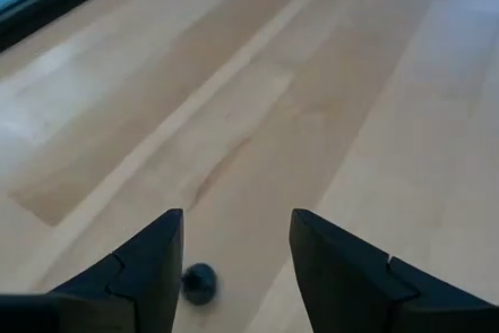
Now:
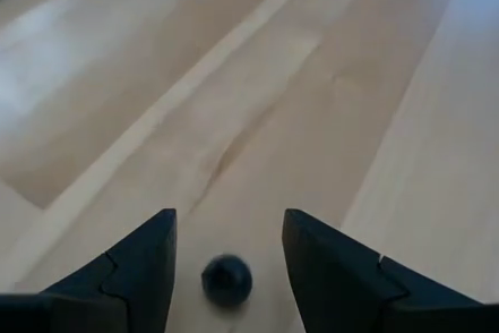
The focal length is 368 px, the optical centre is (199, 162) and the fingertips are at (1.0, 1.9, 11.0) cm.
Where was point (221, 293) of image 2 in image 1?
[192, 294]
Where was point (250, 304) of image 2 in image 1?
[220, 302]
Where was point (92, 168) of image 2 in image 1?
[94, 192]
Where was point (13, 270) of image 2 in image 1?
[25, 279]
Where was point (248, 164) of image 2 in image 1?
[225, 188]
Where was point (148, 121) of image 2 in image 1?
[143, 151]
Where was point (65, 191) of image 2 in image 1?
[71, 212]
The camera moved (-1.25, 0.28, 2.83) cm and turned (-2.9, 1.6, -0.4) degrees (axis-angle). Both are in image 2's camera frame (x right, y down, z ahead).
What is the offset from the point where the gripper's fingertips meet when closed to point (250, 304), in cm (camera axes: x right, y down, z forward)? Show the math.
Match in image 1: (220, 302)
Lens distortion: small
With the camera's turn undone = (220, 302) rotated by (2.9, -1.6, 0.4) degrees = (209, 281)
Shift in x = 209 - 250 = -41 px
Pixels from centre = 209 - 199 = 10 px
Depth = (focal length · move right - pixels from centre · move ahead) / shift = (368 · (-1.25) - 10 · 2.83) / (-41) = (-460 - 28.3) / (-41) = -488.3 / (-41) = 11.9 cm
Right of the camera = (x - centre x) · depth / focal length = (250 - 199) · 11.9 / 368 = 1.6 cm
Down from the camera = (y - centre y) · depth / focal length = (304 - 162) · 11.9 / 368 = 4.6 cm
From the fingertips = (right, down, depth) - fingertips = (1.6, 4.6, 11.9) - (1.0, 1.9, 11.0) = (0.6, 2.7, 0.9) cm
Would the fingertips close on that exact spot? no
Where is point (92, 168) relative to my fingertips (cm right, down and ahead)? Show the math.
Match in image 1: (94, 192)
Lens distortion: small
With the camera's turn undone = (94, 192) rotated by (2.9, -1.6, 0.4) degrees = (83, 173)
Shift in x = 83 - 92 = -9 px, too small to triangulate
Depth ≈ 14.9 cm
Right of the camera = (x - centre x) · depth / focal length = (92 - 199) · 14.9 / 368 = -4.3 cm
Down from the camera = (y - centre y) · depth / focal length = (168 - 162) · 14.9 / 368 = 0.2 cm
From the fingertips = (right, down, depth) - fingertips = (-4.3, 0.2, 14.9) - (1.0, 1.9, 11.0) = (-5.3, -1.7, 3.9) cm
Would the fingertips close on that exact spot? no
